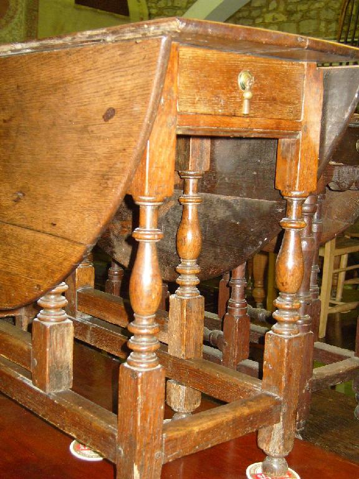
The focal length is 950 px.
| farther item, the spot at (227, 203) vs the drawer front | The spot at (227, 203). |
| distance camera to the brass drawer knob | 1.51 m. |
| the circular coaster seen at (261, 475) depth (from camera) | 1.69 m. |
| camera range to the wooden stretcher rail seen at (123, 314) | 2.02 m. |
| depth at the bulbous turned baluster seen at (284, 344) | 1.65 m. |
